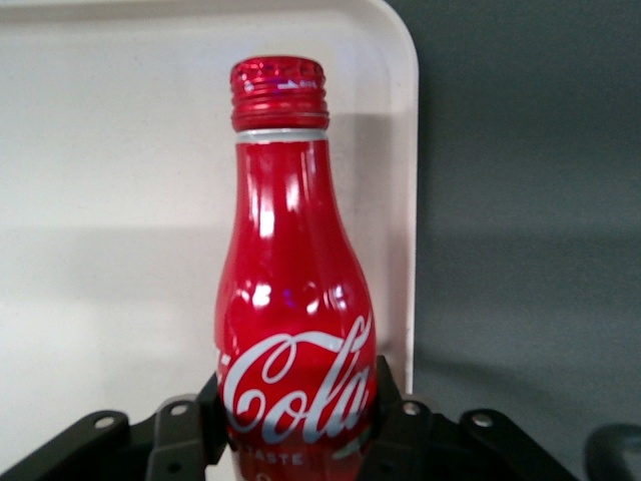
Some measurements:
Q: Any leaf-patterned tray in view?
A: nope
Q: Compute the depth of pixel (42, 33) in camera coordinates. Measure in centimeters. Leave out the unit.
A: 16.9
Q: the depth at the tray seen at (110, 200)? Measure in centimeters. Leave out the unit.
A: 17.2
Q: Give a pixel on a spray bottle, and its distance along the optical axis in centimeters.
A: not visible
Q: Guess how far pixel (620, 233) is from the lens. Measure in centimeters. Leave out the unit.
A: 15.4
